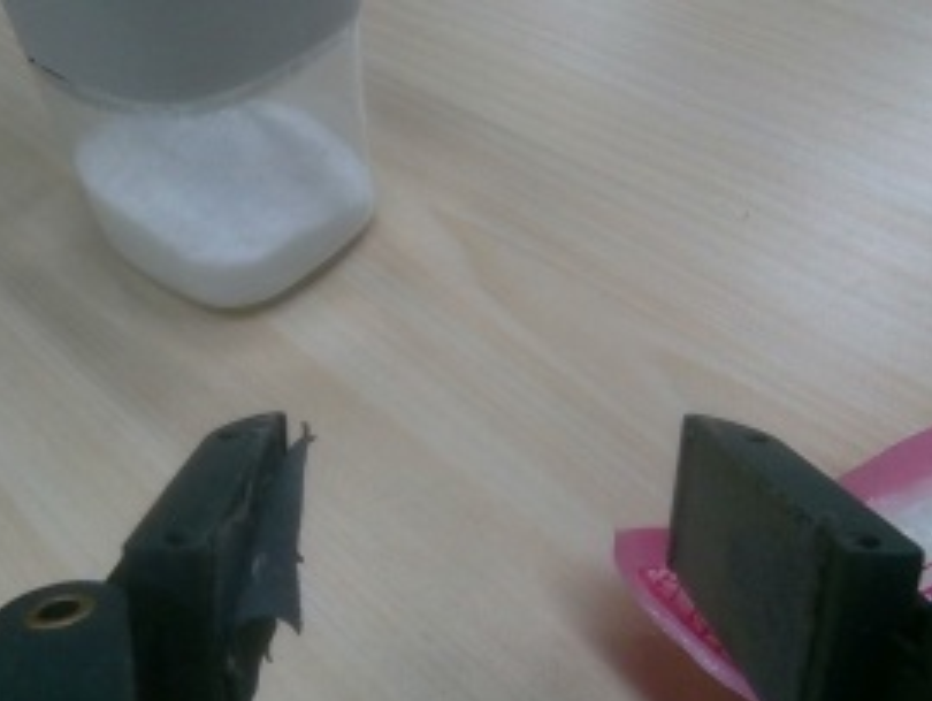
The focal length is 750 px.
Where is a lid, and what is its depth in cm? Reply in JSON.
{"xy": [136, 50], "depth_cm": 15.5}
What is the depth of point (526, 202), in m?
0.247
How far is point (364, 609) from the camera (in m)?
0.163
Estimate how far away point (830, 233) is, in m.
0.234
